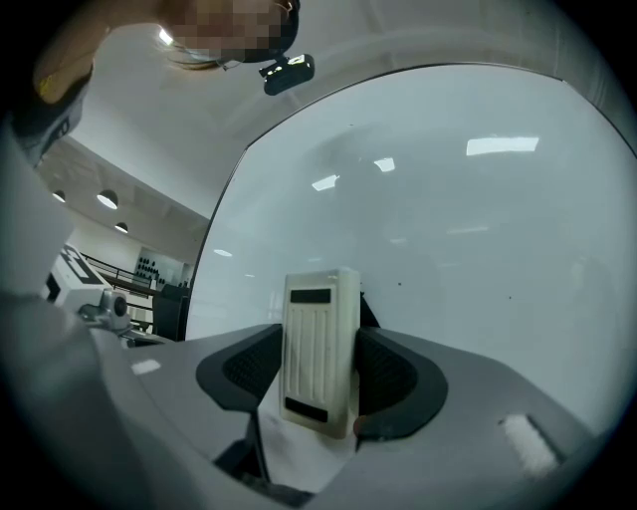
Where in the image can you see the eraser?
(320, 340)

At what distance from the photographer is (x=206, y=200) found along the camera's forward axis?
2026 mm

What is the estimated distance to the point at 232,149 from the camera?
89.16 inches

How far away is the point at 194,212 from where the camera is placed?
186.5 cm

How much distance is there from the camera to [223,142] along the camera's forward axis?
81.89 inches

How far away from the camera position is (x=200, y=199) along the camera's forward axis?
1929 mm
